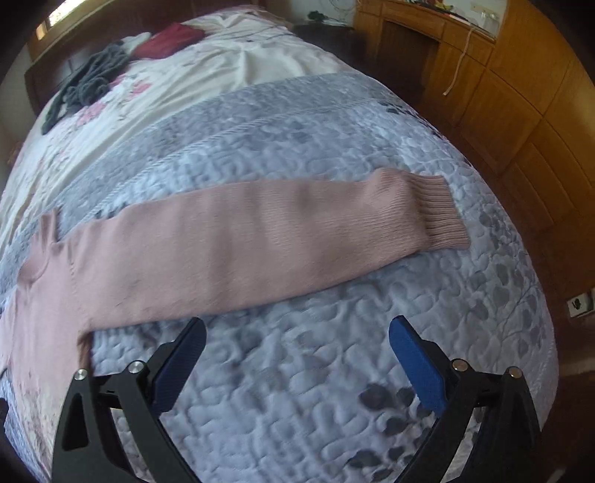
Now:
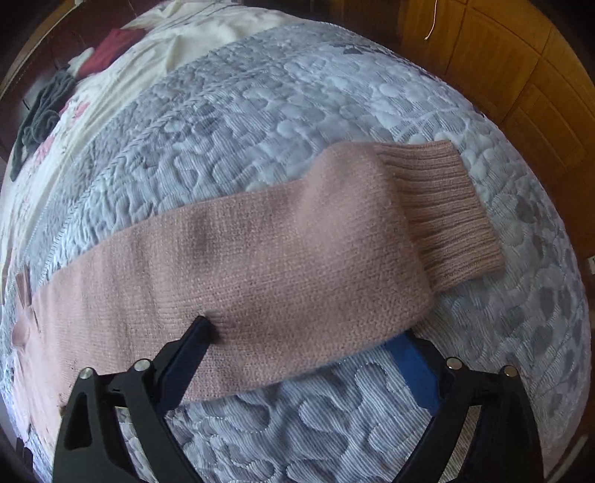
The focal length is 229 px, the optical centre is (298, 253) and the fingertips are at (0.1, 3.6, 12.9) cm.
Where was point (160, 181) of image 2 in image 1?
[268, 161]
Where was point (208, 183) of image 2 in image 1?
[306, 171]
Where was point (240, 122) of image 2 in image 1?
[324, 141]
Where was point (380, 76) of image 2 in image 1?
[408, 132]
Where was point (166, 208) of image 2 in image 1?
[273, 178]
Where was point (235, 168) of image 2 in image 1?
[324, 167]
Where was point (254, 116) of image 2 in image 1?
[333, 141]
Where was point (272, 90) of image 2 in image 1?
[341, 126]
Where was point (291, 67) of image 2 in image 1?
[351, 112]
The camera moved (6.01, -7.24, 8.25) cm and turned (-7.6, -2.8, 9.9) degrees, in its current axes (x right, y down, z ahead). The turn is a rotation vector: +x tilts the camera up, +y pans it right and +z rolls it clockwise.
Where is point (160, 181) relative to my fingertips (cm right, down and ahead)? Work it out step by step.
Match in image 1: (268, 161)
Lens distortion: too large to triangulate
Depth by eye ~ 14.3 cm
Right of the camera ~ -10.3 cm
Down from the camera ~ -5.4 cm
Offset = (right, down, depth) - fingertips = (-10.3, -5.4, 14.3) - (0.1, 3.6, 12.9) = (-10.4, -9.0, 1.4) cm
Would the fingertips close on that exact spot? no
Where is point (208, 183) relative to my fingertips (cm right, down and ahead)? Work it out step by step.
Match in image 1: (306, 171)
Lens distortion: too large to triangulate
Depth by eye ~ 13.6 cm
Right of the camera ~ -5.8 cm
Down from the camera ~ -4.5 cm
Offset = (right, down, depth) - fingertips = (-5.8, -4.5, 13.6) - (0.1, 3.6, 12.9) = (-5.9, -8.1, 0.7) cm
Would the fingertips close on that exact spot? no
